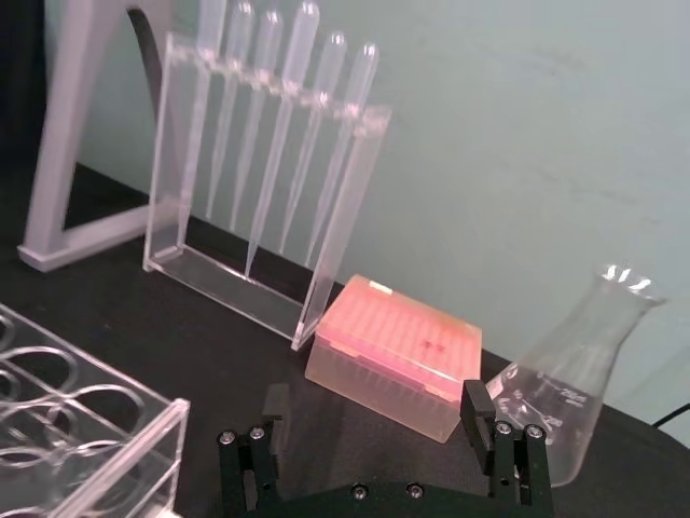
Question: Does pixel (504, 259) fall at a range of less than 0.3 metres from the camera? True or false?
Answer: false

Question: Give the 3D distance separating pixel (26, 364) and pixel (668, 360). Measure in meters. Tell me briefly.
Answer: 0.810 metres

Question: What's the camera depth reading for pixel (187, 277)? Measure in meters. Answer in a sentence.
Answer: It's about 0.367 metres away.

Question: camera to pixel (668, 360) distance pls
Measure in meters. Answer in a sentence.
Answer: Its depth is about 0.655 metres.

